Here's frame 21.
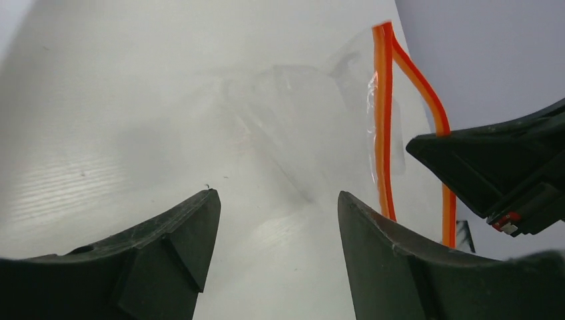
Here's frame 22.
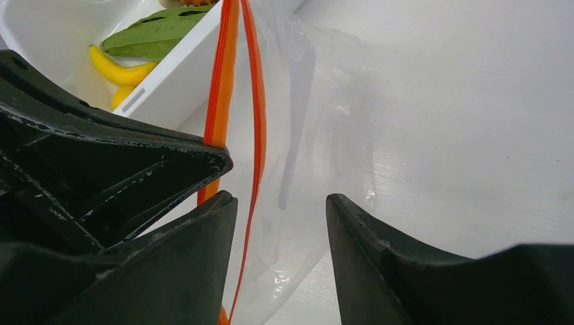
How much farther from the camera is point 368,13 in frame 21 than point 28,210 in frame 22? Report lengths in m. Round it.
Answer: 0.51 metres
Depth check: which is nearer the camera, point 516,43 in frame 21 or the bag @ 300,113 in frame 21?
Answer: the bag @ 300,113 in frame 21
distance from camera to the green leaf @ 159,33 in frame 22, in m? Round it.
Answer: approx. 0.46 metres
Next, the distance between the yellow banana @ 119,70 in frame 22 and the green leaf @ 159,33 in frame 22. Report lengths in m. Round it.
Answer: approx. 0.11 metres
